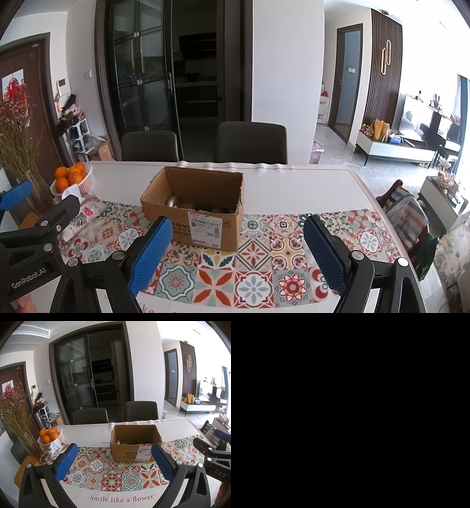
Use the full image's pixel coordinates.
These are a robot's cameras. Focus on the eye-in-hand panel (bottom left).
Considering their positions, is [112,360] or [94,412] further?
[112,360]

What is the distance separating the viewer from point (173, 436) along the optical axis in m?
0.545

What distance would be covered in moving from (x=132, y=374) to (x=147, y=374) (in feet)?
0.861

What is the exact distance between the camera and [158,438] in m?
0.393

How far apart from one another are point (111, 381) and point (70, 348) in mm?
2225

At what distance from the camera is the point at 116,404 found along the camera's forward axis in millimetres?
3219

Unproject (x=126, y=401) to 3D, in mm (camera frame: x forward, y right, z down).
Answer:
(1780, 242, -352)

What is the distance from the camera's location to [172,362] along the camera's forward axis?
2.508m

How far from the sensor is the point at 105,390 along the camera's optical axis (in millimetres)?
3372

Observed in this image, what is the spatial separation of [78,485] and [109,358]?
3588 mm

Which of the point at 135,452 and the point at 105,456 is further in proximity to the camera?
the point at 105,456

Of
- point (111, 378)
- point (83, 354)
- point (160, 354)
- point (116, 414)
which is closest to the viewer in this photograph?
point (160, 354)

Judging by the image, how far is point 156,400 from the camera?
1.532m

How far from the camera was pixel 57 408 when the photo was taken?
65.53 inches

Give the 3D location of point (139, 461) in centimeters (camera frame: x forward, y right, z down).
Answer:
(41.9, 13.0, 22.7)

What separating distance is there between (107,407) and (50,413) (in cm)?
189.1

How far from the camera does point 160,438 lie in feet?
1.180
